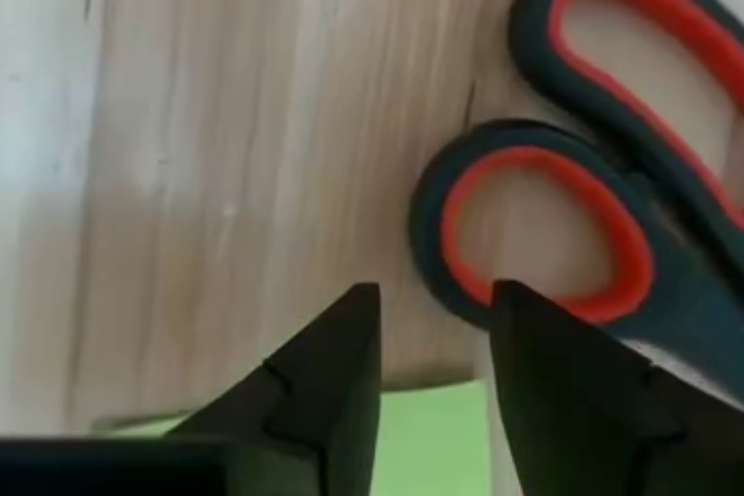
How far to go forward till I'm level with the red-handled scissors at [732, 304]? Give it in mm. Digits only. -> 17
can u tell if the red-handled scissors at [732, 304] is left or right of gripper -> right
